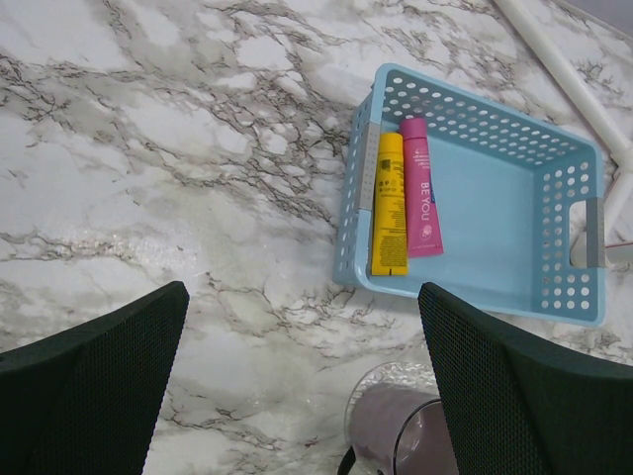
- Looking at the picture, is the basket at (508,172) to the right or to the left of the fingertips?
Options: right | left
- right
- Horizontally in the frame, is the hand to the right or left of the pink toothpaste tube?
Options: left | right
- left
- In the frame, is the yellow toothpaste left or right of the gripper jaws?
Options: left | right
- right
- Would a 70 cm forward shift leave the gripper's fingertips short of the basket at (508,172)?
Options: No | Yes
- No
